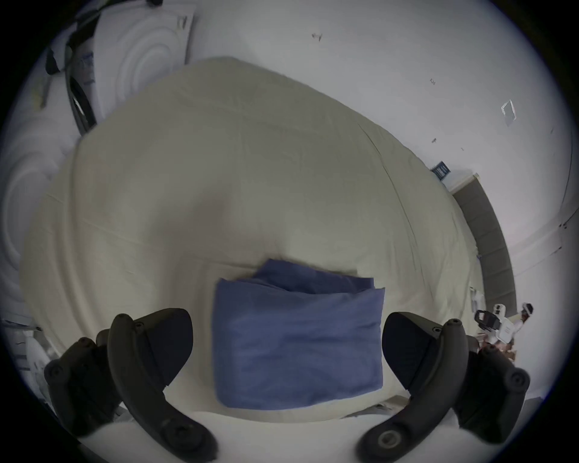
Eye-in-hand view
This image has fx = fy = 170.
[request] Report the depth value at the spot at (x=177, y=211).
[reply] Approximately 8.1 inches
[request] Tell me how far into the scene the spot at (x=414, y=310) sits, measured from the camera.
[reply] Approximately 11.1 inches
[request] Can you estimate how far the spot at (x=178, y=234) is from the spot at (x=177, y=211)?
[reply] Approximately 1.4 inches
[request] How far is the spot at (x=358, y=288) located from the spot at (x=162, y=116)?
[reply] Approximately 20.9 inches
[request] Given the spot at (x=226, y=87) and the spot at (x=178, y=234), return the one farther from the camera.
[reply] The spot at (x=226, y=87)
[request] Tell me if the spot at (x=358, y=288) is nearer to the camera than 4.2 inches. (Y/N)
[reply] N
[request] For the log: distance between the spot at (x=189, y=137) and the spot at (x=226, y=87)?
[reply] Approximately 11.8 inches
